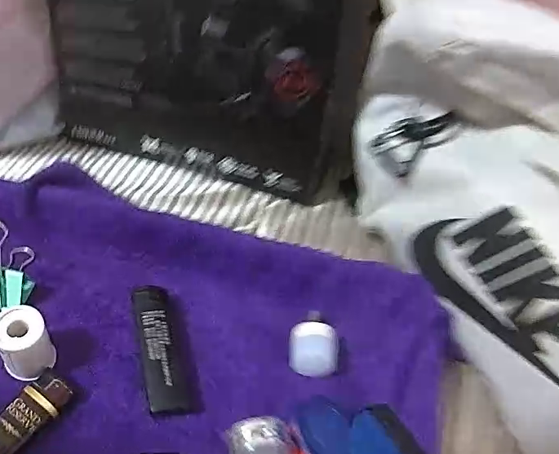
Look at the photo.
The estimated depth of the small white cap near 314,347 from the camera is 25.6 centimetres.
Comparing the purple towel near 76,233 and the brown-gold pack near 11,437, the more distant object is the purple towel.
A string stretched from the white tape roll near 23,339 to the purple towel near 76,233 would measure 9.5 centimetres.
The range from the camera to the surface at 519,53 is 22.1 centimetres.
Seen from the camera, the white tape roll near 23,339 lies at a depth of 21.7 centimetres.
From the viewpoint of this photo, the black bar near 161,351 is 24.9 centimetres away.
